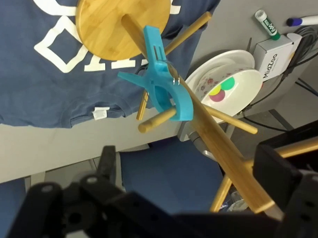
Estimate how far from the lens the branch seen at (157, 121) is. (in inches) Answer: ~9.7 in
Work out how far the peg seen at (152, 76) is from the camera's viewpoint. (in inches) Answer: ~12.0 in
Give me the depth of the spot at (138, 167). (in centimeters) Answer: ~115.2 cm
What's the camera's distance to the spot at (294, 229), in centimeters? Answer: ~8.2 cm
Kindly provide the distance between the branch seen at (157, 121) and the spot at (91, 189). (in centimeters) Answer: ~14.6 cm
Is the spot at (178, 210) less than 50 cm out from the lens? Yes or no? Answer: No
